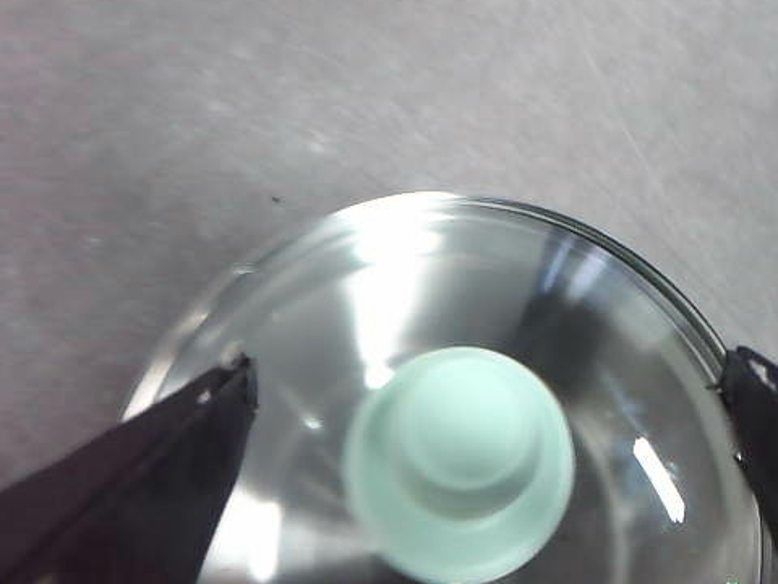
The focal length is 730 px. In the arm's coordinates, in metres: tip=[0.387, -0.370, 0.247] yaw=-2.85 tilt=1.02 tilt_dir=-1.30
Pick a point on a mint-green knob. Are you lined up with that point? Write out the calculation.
Mint-green knob: at (459, 448)
Going straight down, the gripper lands at: (493, 427)
Error right in the picture ≈ -0.006 m
Error up in the picture ≈ -0.003 m
Picture right, in the arm's axes = (cos(yaw), sin(yaw)) = (cos(-2.85), sin(-2.85)) = (-0.958, -0.287)
Picture up, in the arm's axes = (-sin(yaw), cos(yaw)) = (0.287, -0.958)
Move = error right × picture right + error up × picture up = -0.006 × (-0.958, -0.287) + (-0.003) × (0.287, -0.958) = (0.005, 0.005) m
Target = tip + move = (0.387, -0.370) + (0.005, 0.005) = (0.392, -0.365) m
Length of the move = √(0.005² + 0.005²) = 0.007 m
Lined up (within 0.02 m)? 0.007 < 0.02, so yes
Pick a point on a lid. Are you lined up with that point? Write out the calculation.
Lid: at (391, 281)
Going straight down, the gripper lands at: (493, 427)
Error right in the picture ≈ -0.027 m
Error up in the picture ≈ 0.056 m
Picture right, in the arm's axes = (cos(yaw), sin(yaw)) = (cos(-2.85), sin(-2.85)) = (-0.958, -0.287)
Picture up, in the arm's axes = (-sin(yaw), cos(yaw)) = (0.287, -0.958)
Move = error right × picture right + error up × picture up = -0.027 × (-0.958, -0.287) + 0.056 × (0.287, -0.958) = (0.042, -0.046) m
Target = tip + move = (0.387, -0.370) + (0.042, -0.046) = (0.429, -0.416) m
Length of the move = √(0.042² + (-0.046)²) = 0.062 m
Lined up (within 0.02 m)? 0.062 ≥ 0.02, so no
